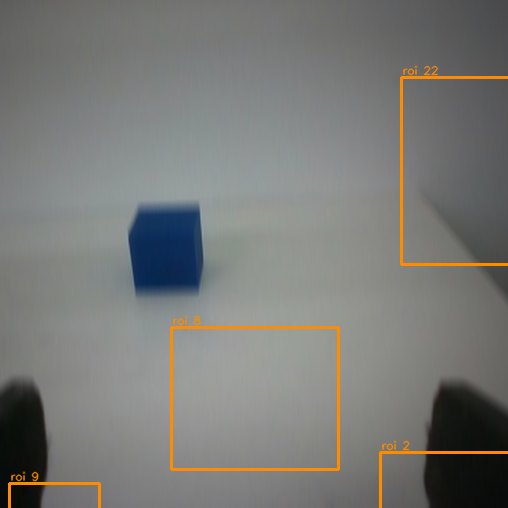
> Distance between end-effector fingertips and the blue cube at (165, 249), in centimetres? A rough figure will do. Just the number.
36
